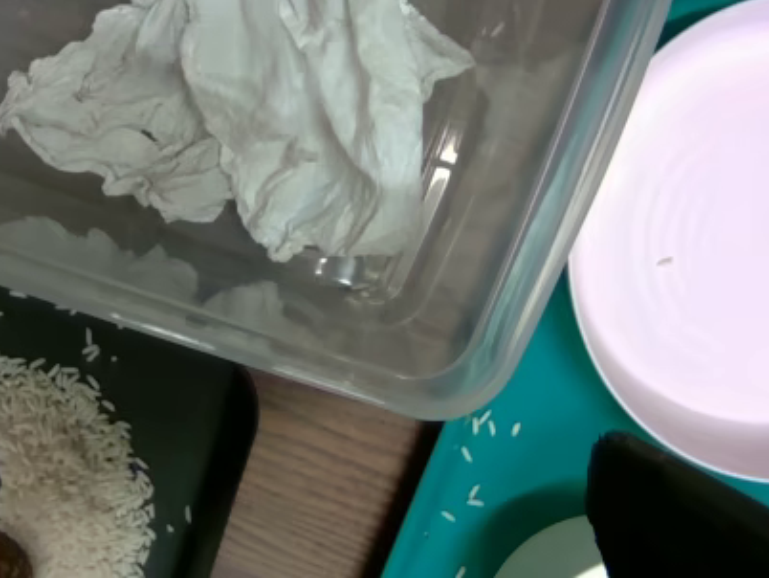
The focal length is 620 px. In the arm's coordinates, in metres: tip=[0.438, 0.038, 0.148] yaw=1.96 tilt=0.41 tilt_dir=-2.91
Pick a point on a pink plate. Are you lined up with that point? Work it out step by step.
Pink plate: at (737, 261)
Spot straight below the gripper: (266, 303)
Error right in the image ≈ 0.193 m
Error up in the image ≈ 0.016 m
Image right, in the arm's axes = (cos(yaw), sin(yaw)) = (cos(1.96), sin(1.96)) = (-0.379, 0.925)
Image up, in the arm's axes = (-sin(yaw), cos(yaw)) = (-0.925, -0.379)
Move = error right * image right + error up * image up = 0.193 * (-0.379, 0.925) + 0.016 * (-0.925, -0.379) = (-0.088, 0.172) m
New position = tip + move = (0.438, 0.038) + (-0.088, 0.172) = (0.350, 0.210) m
Length of the move = sqrt((-0.088)^2 + 0.172^2) = 0.193 m
Lined up (within 0.02 m)? 0.193 >= 0.02, so no
